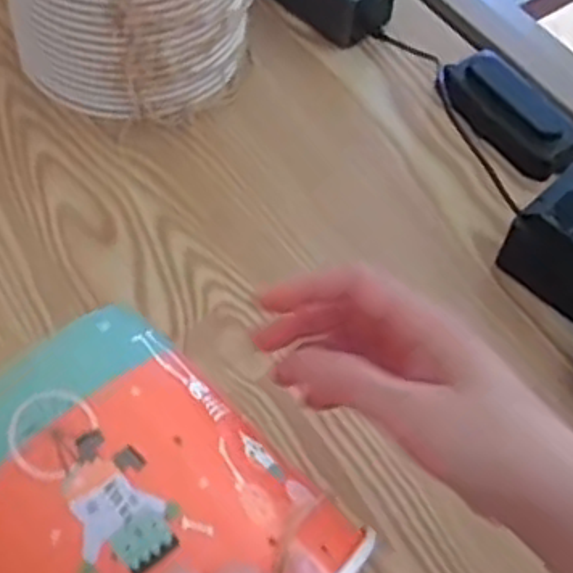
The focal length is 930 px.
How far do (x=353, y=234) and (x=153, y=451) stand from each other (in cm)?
29.1

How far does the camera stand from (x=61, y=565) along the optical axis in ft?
1.01

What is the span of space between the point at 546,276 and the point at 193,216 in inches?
8.54

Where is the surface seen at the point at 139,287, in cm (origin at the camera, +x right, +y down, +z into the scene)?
(-8.9, 0.0, 55.6)

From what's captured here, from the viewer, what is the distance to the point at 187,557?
12.18 inches

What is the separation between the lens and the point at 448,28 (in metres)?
0.71

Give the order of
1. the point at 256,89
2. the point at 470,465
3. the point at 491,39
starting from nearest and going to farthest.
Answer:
the point at 470,465
the point at 256,89
the point at 491,39

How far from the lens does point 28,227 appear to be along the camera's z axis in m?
0.57

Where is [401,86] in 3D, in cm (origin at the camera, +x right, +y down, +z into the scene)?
(8.3, -14.5, 67.1)

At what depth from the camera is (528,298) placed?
57.2 cm

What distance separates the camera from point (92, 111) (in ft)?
2.06

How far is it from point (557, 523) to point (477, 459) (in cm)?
3.7

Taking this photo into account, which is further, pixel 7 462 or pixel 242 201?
pixel 242 201

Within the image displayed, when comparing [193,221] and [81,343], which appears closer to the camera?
[81,343]

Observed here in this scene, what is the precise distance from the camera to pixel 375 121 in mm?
653

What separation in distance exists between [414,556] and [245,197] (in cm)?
24.4

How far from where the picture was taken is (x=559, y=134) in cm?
62.5

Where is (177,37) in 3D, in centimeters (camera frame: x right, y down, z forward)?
(-6.8, -15.6, 57.0)

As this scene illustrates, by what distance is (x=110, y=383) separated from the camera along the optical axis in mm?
336

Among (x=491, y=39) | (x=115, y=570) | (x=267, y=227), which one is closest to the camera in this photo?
(x=115, y=570)

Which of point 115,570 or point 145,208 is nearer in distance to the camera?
point 115,570

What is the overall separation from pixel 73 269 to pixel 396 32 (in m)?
0.31
